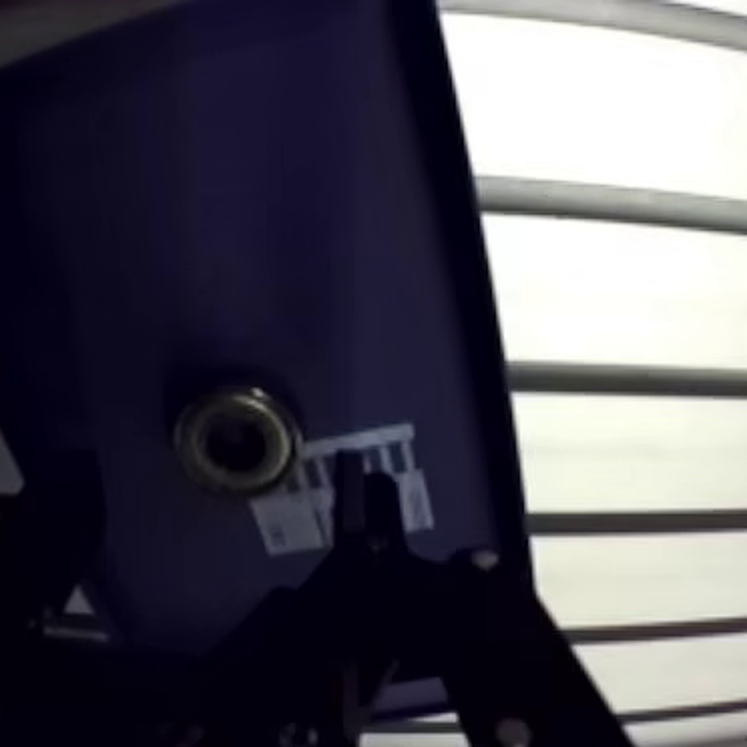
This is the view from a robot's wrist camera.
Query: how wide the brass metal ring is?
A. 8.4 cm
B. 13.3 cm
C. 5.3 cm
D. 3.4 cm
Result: D. 3.4 cm
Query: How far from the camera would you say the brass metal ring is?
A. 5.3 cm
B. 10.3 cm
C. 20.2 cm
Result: C. 20.2 cm
